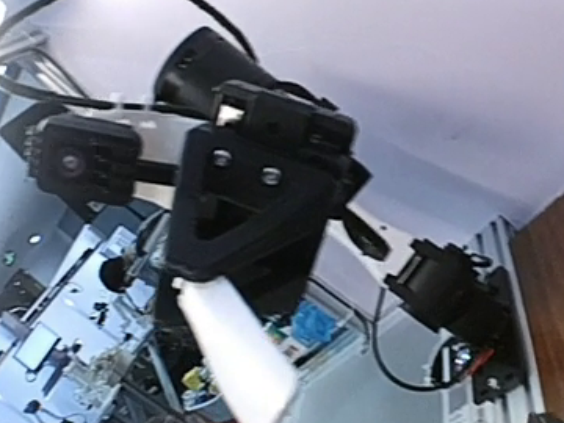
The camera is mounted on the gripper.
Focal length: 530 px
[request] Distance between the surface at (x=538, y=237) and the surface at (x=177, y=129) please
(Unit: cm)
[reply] It's about 53.1 centimetres.
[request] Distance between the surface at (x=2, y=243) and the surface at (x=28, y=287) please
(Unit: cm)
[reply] It's about 44.7 centimetres.
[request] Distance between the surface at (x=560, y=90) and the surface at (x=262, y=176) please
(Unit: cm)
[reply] It's about 56.6 centimetres.
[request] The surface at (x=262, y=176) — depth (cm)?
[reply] Approximately 20.5 centimetres.
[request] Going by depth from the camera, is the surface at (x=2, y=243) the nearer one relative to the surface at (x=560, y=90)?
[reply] no
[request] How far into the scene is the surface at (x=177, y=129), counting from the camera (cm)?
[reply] 25.5 centimetres or so.
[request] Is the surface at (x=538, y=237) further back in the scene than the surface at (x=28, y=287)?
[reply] no
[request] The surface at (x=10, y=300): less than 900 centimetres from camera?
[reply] yes
